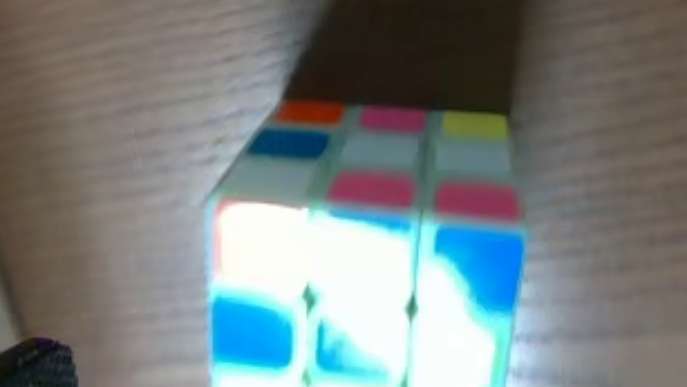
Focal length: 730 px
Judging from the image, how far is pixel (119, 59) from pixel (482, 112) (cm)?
8.9 centimeters
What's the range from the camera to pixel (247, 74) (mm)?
177 millimeters
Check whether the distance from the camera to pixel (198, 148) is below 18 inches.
yep
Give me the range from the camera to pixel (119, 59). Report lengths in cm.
18.0 centimeters
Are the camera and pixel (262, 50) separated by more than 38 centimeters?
nope
